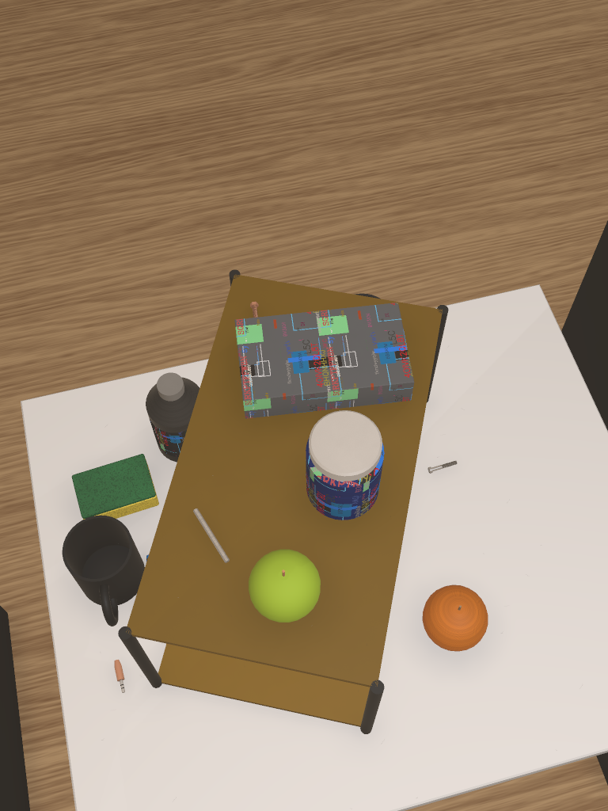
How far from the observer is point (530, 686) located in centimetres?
104.3

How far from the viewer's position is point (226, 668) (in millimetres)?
1048

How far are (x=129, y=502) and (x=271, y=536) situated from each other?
10.48 inches

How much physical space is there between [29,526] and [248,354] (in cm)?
116.9

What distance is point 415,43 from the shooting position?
265.3 cm

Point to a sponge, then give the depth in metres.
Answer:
(115, 489), 1.123 metres

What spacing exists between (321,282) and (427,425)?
3.669 ft

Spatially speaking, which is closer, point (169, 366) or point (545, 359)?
point (545, 359)

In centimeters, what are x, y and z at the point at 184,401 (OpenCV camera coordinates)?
(-13.6, -0.5, 108.6)

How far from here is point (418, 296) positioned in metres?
2.242

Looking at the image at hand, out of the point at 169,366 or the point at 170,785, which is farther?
the point at 169,366

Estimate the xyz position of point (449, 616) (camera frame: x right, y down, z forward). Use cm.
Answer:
(15.5, 22.5, 101.6)

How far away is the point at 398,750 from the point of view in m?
1.012

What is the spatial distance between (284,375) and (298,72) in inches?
73.51

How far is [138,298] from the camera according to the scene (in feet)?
7.368

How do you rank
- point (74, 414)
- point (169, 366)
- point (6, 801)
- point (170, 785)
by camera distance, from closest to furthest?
1. point (170, 785)
2. point (74, 414)
3. point (6, 801)
4. point (169, 366)

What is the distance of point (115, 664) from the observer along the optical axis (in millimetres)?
1050

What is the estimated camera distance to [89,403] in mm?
1217

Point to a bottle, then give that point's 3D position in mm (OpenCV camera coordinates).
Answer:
[171,412], at (-151, 8, 1085)
